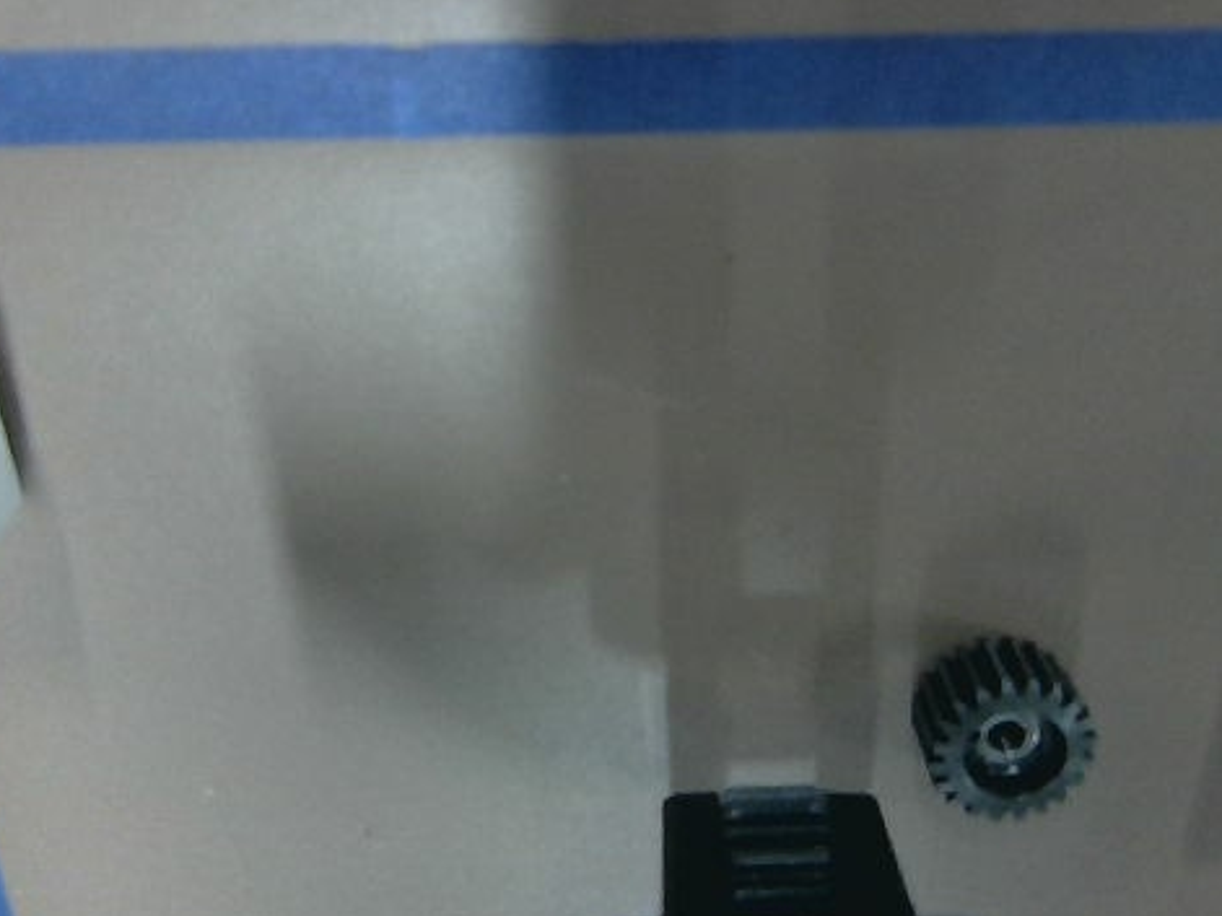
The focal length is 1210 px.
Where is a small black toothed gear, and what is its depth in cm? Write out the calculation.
Position in the image: (1007, 733)
Opposite edges: (960, 647), (1040, 807)
Apparent span = √((1040 - 960)² + (807 - 647)²) = 179 px
Actual span ≈ 2.3 cm
Distance = focal length · actual span / apparent span = 1210 · 2.3 / 179 = 15.5 cm
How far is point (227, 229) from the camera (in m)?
0.140
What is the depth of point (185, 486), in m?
0.152
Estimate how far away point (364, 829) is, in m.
0.173
